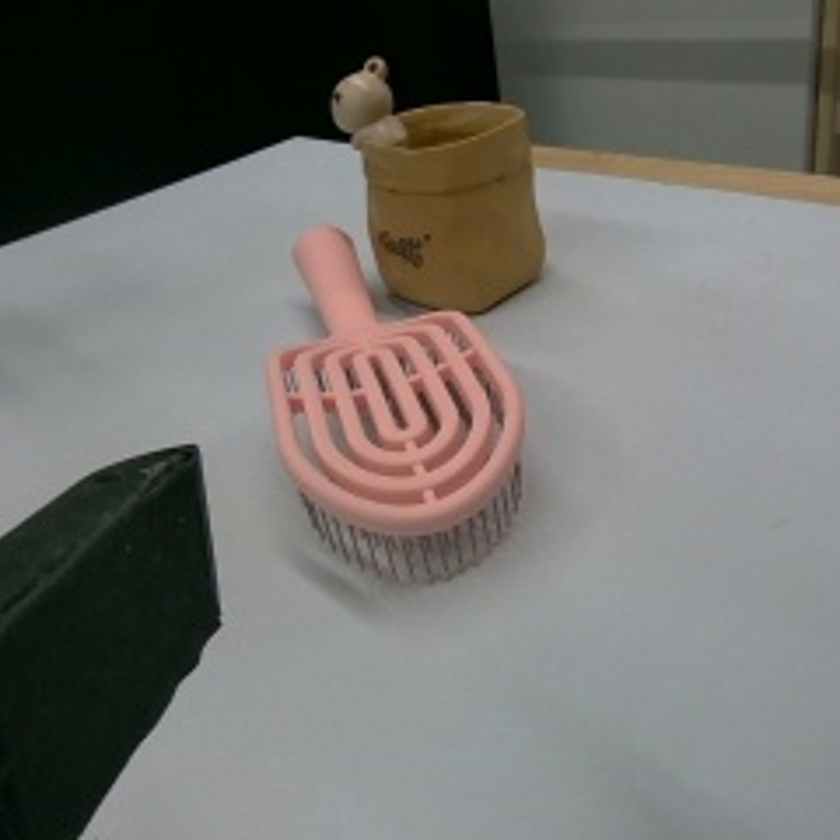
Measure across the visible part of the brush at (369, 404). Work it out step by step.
Physical size ≈ 7.6 cm
Endpoints: (271, 404), (519, 404)
Size in pixels = 519 - 271 = 248 px
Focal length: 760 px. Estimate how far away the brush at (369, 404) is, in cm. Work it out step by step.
Distance = focal length * physical size / size in pixels = 760 * 7.6 / 248 = 23.3 cm
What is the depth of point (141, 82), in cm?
126.5
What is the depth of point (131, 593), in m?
0.07
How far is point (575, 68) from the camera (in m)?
1.65
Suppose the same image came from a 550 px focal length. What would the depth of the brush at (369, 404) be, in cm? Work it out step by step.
Distance = focal length * physical size / size in pixels = 550 * 7.6 / 248 = 16.9 cm
